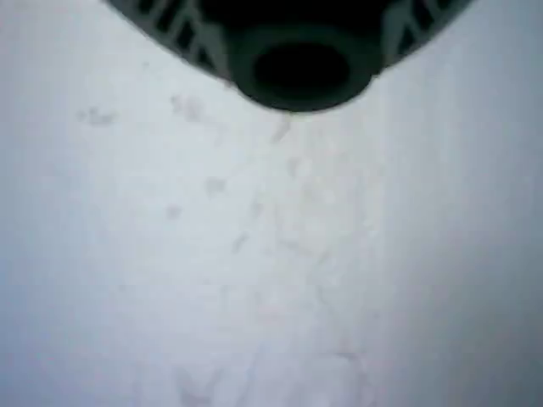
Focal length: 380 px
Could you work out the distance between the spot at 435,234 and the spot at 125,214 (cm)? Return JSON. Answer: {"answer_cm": 19.2}
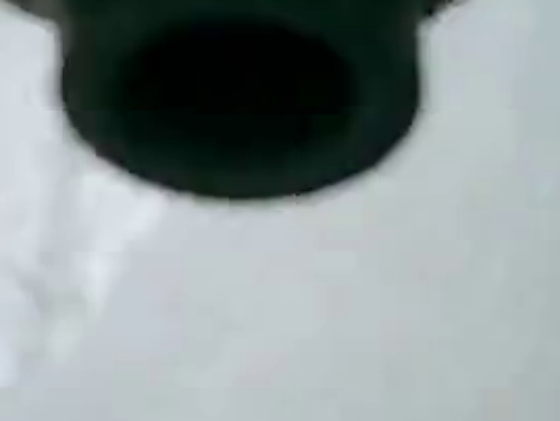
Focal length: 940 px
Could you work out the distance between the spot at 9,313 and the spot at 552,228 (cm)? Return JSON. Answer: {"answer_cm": 12.2}
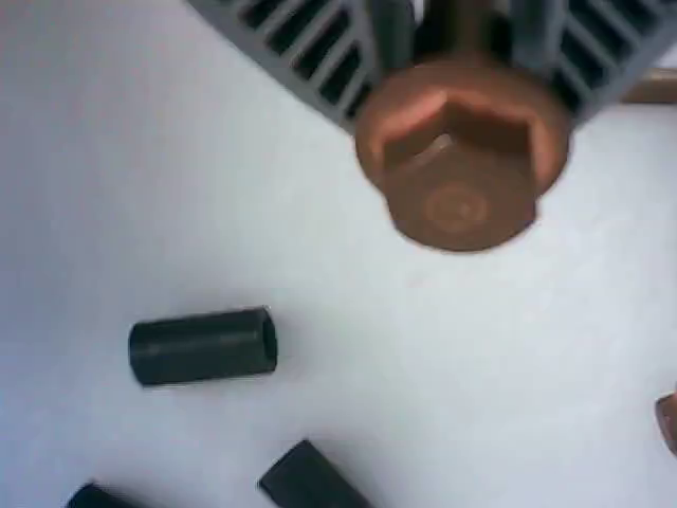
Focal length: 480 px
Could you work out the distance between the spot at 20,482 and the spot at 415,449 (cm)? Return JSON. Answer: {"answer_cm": 21.8}
